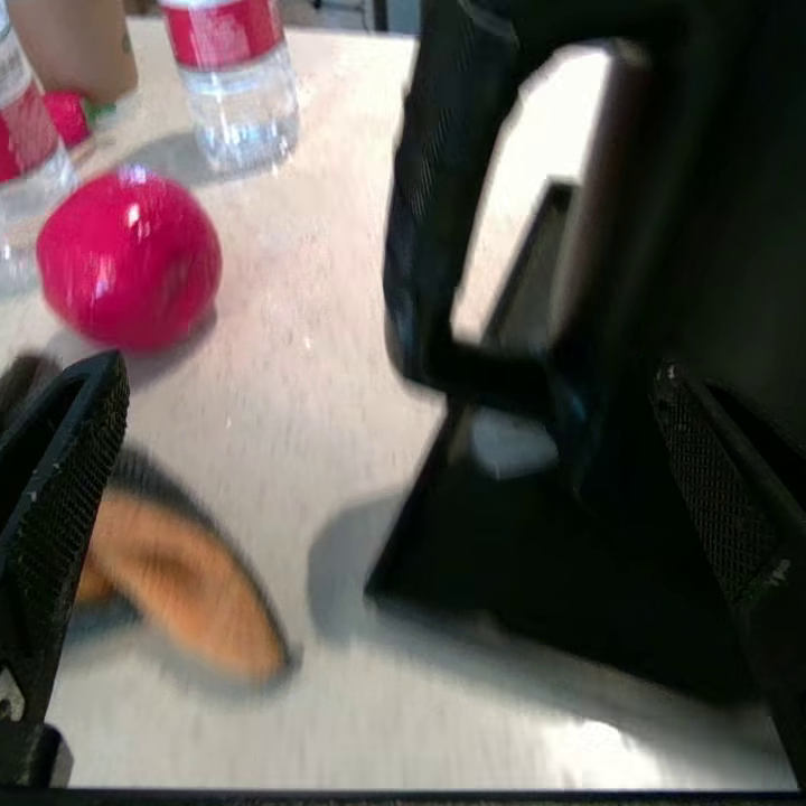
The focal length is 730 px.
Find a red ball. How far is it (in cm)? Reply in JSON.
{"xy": [130, 250], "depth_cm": 30.4}
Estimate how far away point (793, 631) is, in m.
0.08
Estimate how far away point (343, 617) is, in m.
0.27
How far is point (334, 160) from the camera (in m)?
0.44
